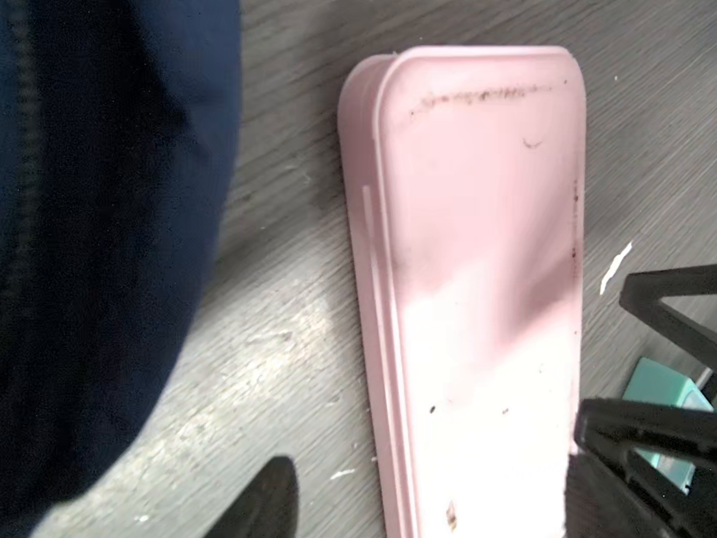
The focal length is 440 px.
the spot at pixel <375, 355> camera range: 15cm
further back: the spot at pixel <548, 325> or the spot at pixel <471, 204>: the spot at pixel <548, 325>
the spot at pixel <254, 188> camera distance: 13cm
greater camera distance (the spot at pixel <23, 307>, the spot at pixel <661, 316>): the spot at pixel <661, 316>
the spot at pixel <517, 202> camera distance: 13cm
real distance the spot at pixel <661, 316> to the spot at pixel <23, 307>: 20cm
measured distance the spot at pixel <548, 325> to the spot at pixel <517, 202>: 5cm
